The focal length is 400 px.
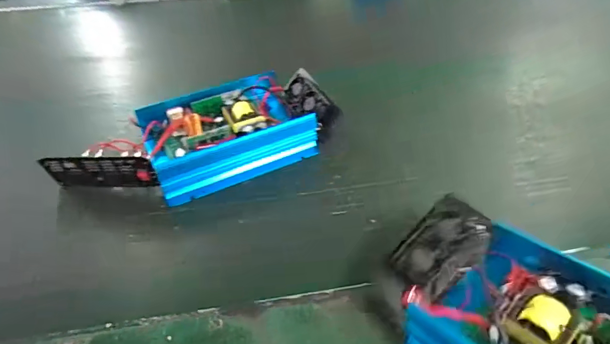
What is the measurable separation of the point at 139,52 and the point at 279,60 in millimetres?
447

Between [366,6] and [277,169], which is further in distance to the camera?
[366,6]

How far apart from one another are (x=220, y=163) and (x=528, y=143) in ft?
6.173

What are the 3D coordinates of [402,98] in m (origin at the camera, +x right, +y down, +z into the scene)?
(0.380, -0.287, 1.533)

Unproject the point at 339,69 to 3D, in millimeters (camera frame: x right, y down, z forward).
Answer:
(122, -363, 1400)

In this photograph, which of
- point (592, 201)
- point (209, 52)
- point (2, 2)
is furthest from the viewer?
point (592, 201)

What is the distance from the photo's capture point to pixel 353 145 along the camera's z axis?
158.7cm

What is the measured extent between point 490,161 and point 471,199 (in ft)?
0.694

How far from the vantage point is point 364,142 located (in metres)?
1.578

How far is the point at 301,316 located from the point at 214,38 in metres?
1.037

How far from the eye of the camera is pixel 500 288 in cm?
36.4

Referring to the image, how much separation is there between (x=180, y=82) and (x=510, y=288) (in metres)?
1.102

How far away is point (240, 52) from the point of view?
1289mm

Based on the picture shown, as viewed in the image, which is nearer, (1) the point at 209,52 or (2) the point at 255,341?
(2) the point at 255,341

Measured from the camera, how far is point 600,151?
211.0cm

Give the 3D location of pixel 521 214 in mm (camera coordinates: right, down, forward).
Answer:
(1140, 226, 2084)

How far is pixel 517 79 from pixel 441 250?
5.866 feet

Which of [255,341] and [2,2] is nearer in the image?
[255,341]

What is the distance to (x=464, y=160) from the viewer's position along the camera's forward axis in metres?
1.960

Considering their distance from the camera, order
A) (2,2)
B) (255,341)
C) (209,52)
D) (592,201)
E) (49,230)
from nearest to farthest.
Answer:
(255,341), (2,2), (209,52), (49,230), (592,201)

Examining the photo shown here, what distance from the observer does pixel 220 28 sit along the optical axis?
1204 mm

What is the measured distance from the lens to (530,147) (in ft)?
6.393

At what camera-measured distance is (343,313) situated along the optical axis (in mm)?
383
